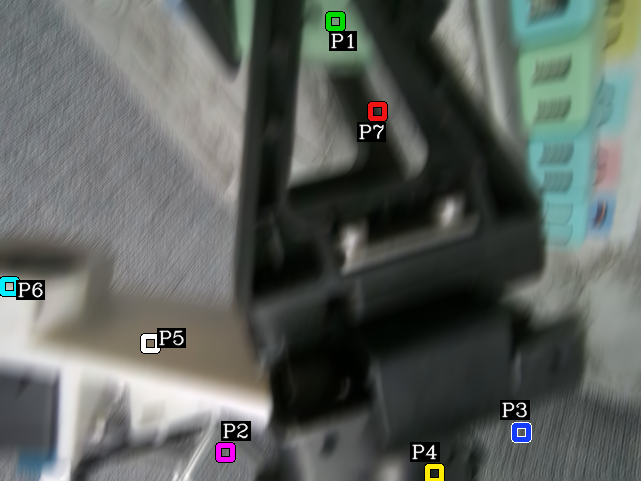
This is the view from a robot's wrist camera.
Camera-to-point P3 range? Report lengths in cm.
56.0
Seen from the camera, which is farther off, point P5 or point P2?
point P2
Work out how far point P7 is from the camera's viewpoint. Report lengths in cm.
11.6
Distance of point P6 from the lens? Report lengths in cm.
7.3
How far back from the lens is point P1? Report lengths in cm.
7.5
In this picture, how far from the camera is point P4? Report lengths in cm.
9.9
